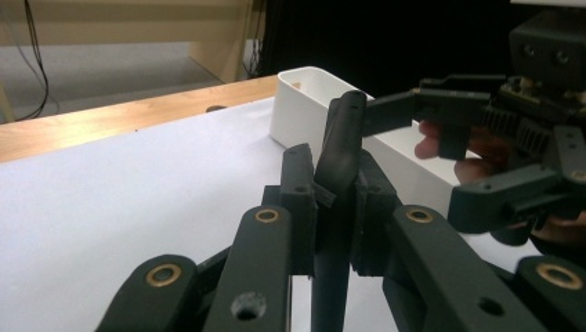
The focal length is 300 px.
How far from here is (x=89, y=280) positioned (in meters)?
0.234

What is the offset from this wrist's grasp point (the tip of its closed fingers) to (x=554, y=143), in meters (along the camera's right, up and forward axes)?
(0.109, 0.012, 0.024)

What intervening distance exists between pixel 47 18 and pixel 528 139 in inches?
60.39

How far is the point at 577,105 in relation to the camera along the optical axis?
0.490ft

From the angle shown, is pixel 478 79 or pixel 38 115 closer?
pixel 478 79

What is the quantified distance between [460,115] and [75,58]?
2.214 meters

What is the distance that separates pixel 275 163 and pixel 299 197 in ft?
1.112

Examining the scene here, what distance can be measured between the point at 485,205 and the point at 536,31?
11.2 cm

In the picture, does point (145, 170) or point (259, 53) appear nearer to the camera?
point (145, 170)

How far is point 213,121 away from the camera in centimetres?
44.6

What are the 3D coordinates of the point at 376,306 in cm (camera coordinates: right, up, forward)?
(7.8, -13.1, 27.9)

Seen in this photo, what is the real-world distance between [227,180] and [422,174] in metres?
0.217

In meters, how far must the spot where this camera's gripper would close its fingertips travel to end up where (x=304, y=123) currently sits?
0.280

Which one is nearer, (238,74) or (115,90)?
(115,90)

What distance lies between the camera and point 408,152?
40.5 cm

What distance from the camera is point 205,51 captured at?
2.018 m

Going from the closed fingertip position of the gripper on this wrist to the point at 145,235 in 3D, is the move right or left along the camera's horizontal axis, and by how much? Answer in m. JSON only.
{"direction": "left", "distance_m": 0.145}

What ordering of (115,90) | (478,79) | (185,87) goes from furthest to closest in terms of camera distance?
(185,87) → (115,90) → (478,79)

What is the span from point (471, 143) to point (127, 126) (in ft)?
1.363

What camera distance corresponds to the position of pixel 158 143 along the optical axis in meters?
0.378

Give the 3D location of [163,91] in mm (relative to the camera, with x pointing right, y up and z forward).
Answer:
(-753, 434, 1747)

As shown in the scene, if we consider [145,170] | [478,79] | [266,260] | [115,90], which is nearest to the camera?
[266,260]

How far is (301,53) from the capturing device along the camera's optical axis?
138.9cm

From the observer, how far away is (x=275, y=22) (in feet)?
4.668

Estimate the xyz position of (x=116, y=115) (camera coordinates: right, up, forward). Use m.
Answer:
(-0.254, 0.073, 0.431)

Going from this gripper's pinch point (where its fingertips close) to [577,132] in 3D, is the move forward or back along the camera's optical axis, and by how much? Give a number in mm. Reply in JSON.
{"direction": "forward", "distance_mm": 28}

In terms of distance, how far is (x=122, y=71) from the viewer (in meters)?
1.803
